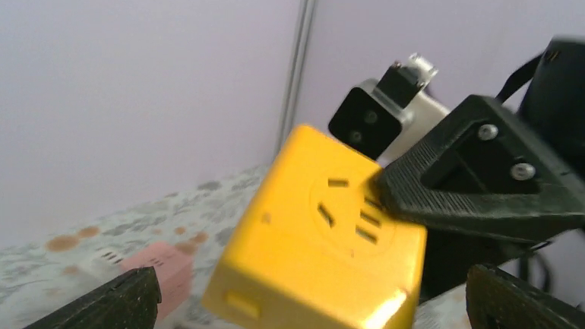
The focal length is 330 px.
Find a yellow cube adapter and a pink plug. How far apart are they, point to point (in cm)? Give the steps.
Yellow cube adapter: at (314, 283), depth ~ 8.7 cm
Pink plug: at (160, 256), depth ~ 39.8 cm
Offset across the image ~ 19.4 cm
Depth offset = 39.8 - 8.7 = 31.1 cm
Total distance = sqrt(offset across the image**2 + depth offset**2) = sqrt(19.4**2 + 31.1**2) = 36.7 cm
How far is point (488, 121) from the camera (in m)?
0.138
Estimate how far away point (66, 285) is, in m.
0.440
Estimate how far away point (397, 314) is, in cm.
8.9
